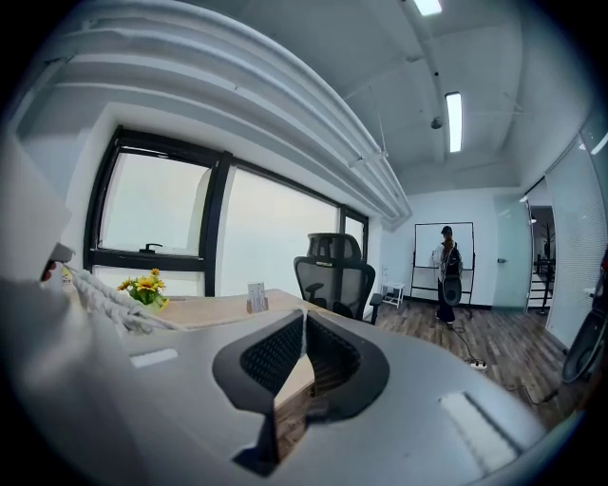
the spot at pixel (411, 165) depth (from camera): 275 centimetres.
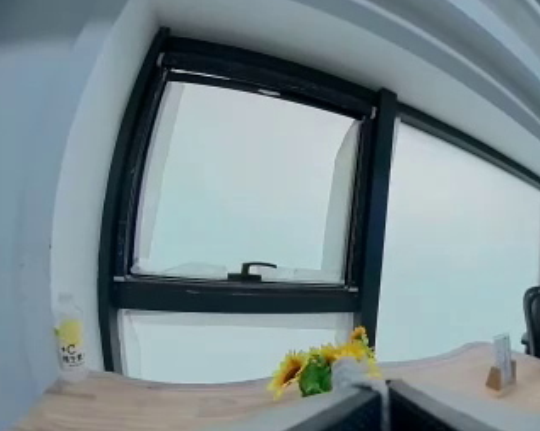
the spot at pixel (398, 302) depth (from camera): 98 centimetres.
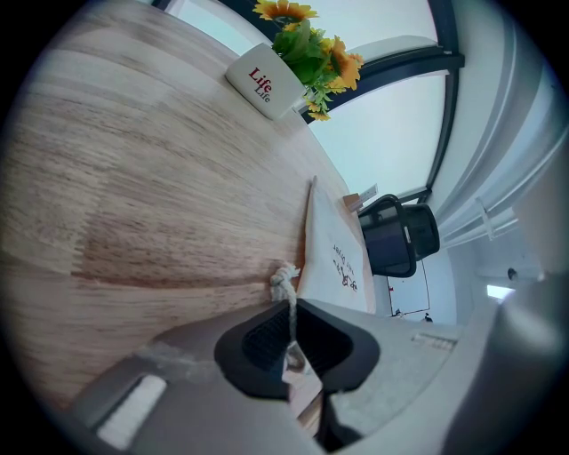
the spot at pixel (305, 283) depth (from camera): 13 centimetres.
